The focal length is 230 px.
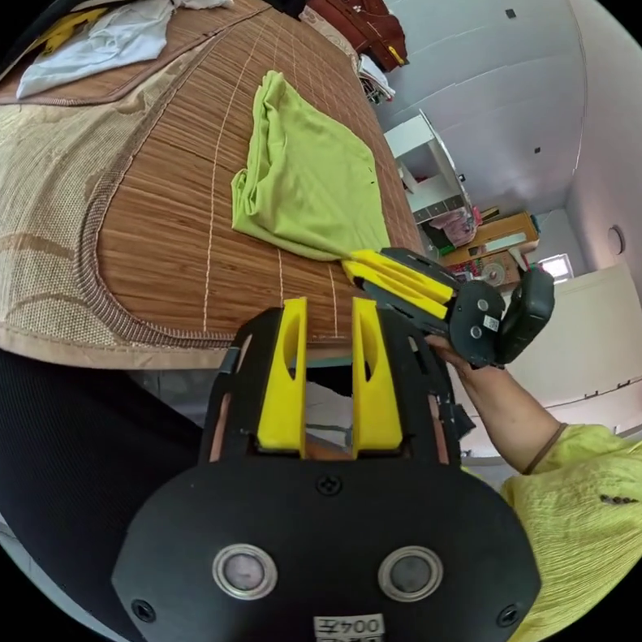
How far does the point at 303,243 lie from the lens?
218mm

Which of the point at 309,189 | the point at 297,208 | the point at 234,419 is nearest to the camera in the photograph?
the point at 234,419

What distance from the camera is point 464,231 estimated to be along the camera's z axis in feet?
10.813

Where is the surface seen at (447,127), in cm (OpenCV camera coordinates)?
(156.8, -236.2, 193.3)

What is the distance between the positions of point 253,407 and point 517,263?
16.796ft

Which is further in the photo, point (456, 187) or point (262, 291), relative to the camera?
point (456, 187)

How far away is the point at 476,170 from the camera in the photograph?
254.4 cm

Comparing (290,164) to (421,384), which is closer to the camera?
(421,384)

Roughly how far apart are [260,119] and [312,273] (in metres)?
0.232

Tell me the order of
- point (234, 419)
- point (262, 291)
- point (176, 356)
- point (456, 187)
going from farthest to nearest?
point (456, 187) > point (262, 291) > point (176, 356) > point (234, 419)

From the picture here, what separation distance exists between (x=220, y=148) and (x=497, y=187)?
458.3 centimetres

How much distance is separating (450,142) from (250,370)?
3.585 metres

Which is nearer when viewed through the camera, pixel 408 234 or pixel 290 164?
pixel 290 164

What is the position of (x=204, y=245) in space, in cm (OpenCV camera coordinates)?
(-8.3, -5.2, 14.6)

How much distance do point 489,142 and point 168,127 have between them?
12.372ft

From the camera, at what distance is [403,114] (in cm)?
183.5

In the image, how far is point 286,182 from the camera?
23.1cm

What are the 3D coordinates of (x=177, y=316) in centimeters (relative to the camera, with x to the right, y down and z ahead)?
(-9.0, -0.2, 12.7)

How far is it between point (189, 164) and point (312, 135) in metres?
0.279

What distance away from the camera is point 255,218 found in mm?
174

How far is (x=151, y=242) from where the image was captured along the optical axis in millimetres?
117

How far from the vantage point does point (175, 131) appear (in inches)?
5.86

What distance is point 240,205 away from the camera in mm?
167
